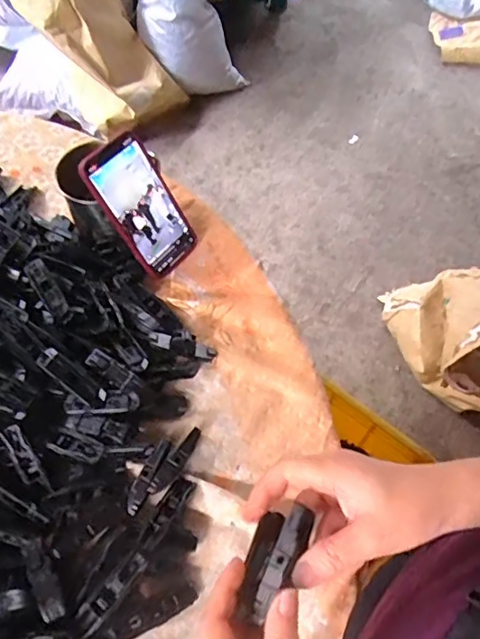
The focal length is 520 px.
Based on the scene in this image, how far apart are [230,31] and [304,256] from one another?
29.18 inches

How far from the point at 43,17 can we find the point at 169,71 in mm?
357

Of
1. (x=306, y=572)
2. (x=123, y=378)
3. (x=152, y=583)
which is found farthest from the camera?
(x=123, y=378)

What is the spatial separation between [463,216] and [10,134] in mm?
1317

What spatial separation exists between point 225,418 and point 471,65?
1703mm

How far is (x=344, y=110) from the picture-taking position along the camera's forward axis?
1556 millimetres

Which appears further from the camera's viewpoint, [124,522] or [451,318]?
[451,318]

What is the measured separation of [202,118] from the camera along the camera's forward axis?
1569mm

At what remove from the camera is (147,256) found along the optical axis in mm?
584

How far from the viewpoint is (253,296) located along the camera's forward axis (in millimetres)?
598

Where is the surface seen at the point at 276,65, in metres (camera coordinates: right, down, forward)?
(0.115, -0.803, 1.583)

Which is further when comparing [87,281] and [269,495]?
[87,281]

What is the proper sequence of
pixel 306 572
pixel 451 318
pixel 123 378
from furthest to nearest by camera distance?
pixel 451 318 > pixel 123 378 > pixel 306 572

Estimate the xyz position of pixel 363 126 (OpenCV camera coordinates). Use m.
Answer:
(0.382, -0.600, 1.574)

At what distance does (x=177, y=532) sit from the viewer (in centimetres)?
47.4

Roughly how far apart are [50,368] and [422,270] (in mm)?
1229

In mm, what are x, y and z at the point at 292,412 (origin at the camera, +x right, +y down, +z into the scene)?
(55, 96, 546)

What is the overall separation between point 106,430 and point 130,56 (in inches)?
48.18

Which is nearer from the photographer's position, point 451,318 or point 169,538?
point 169,538

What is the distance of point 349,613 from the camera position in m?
0.462

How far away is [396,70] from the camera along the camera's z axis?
1597 mm

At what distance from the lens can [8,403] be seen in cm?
47.5

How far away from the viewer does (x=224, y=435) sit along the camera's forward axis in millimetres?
529
